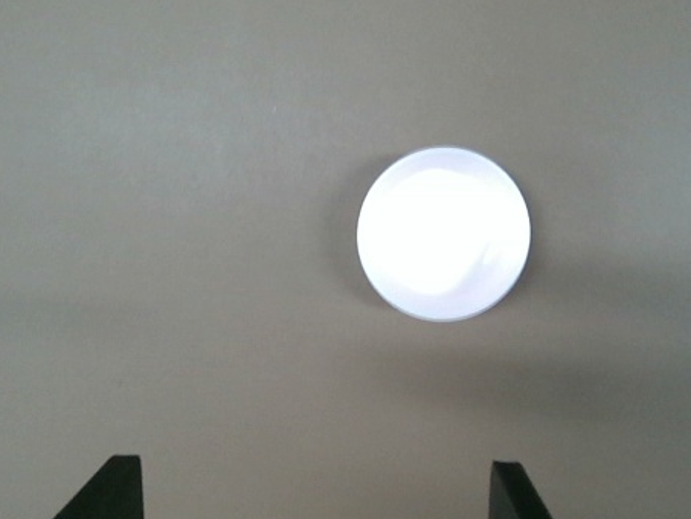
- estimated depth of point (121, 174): 47.3 centimetres
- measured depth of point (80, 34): 46.5 centimetres
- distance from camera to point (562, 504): 46.6 centimetres
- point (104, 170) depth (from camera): 47.4 centimetres
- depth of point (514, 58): 43.8 centimetres
